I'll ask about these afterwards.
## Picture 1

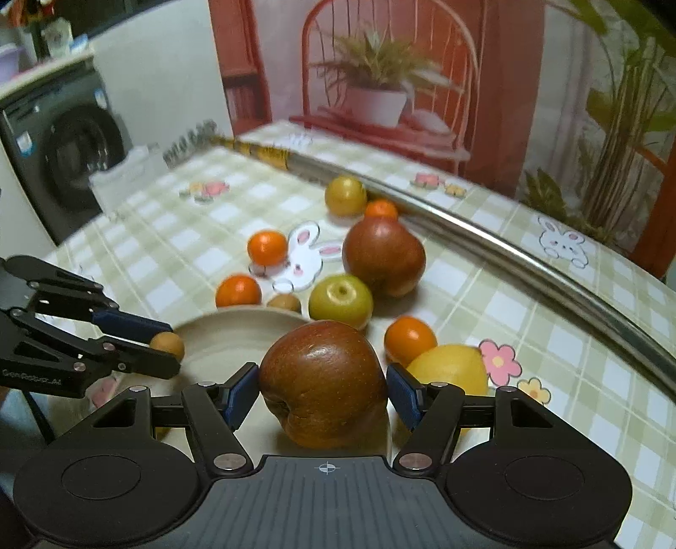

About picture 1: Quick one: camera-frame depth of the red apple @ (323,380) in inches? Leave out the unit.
4.8
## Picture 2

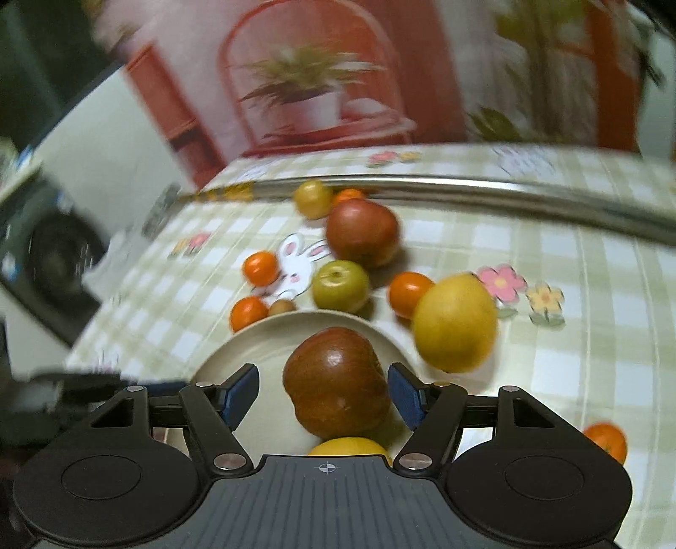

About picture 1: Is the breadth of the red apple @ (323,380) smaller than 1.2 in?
no
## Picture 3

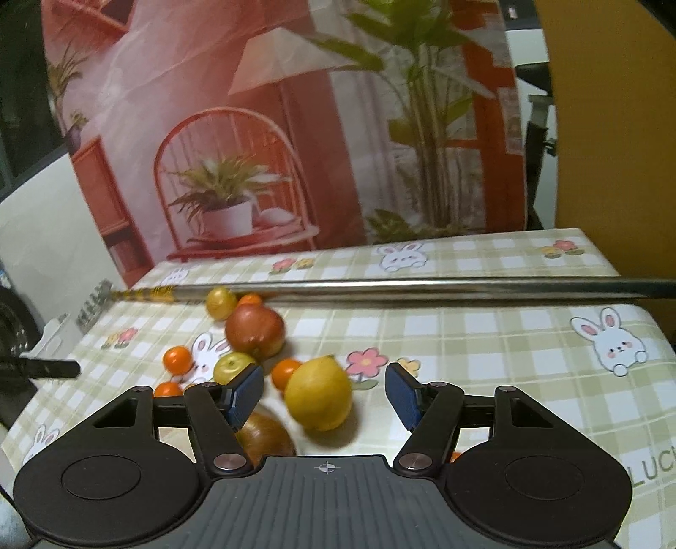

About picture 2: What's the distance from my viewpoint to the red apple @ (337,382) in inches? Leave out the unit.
5.4
